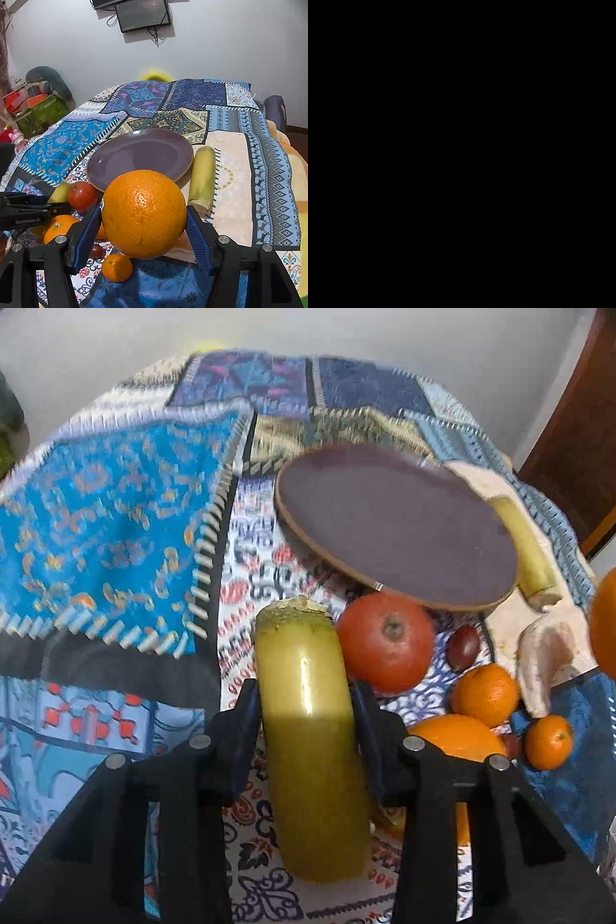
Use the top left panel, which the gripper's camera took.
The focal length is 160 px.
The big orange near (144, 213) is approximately 5.9 centimetres in width.
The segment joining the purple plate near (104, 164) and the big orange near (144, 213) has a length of 22.0 centimetres.
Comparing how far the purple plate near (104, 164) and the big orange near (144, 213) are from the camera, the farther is the purple plate.
